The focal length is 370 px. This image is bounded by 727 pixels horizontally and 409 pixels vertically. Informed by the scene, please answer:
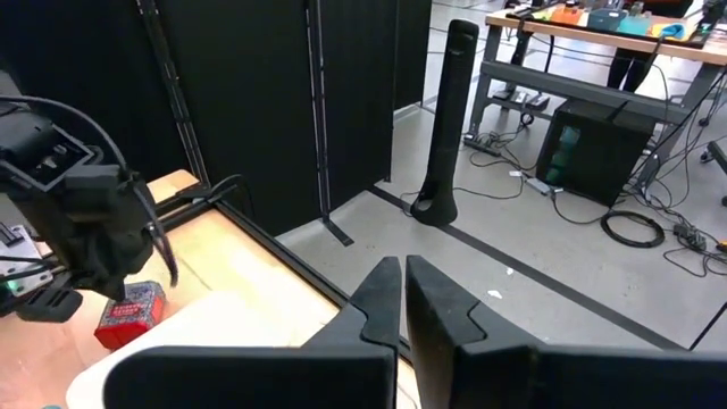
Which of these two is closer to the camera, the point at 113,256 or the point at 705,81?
the point at 113,256

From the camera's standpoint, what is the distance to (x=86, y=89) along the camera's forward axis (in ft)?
3.599

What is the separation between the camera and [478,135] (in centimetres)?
278.0

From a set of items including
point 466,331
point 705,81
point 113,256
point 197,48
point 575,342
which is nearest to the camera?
point 466,331

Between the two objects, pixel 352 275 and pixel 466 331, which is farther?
pixel 352 275

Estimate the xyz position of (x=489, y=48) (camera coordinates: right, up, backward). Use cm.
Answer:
(85.1, 109.0, -252.2)

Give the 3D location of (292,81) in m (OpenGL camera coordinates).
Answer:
(-0.294, 0.502, -1.474)

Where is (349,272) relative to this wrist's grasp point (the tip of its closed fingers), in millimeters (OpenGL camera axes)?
(-89, -296, -1648)

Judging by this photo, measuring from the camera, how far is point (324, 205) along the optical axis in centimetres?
197.4

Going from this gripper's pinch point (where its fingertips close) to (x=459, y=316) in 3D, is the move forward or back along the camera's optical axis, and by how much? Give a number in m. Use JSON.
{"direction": "back", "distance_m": 0.041}

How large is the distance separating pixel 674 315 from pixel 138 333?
1.995m

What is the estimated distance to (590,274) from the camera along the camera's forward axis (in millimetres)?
1757

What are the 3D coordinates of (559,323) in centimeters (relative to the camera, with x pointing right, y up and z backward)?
(81.8, -49.4, -154.1)

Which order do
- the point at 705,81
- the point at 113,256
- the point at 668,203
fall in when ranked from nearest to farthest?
1. the point at 113,256
2. the point at 705,81
3. the point at 668,203

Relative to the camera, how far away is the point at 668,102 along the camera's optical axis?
6.201ft

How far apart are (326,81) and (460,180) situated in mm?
1177

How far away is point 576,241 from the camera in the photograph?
193.3 cm

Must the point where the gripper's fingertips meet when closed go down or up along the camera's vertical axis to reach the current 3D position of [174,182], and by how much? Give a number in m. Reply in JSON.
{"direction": "up", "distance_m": 0.073}

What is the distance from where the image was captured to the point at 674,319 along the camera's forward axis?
1563mm

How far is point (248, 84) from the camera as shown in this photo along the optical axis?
1356 mm

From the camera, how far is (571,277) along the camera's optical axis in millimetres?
1737

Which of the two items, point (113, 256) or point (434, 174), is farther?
point (434, 174)

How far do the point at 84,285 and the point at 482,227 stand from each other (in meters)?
1.857

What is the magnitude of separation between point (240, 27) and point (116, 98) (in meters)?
0.456

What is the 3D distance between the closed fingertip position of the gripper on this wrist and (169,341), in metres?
0.475

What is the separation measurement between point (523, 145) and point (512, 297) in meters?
1.467

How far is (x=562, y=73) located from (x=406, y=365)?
2.979 metres
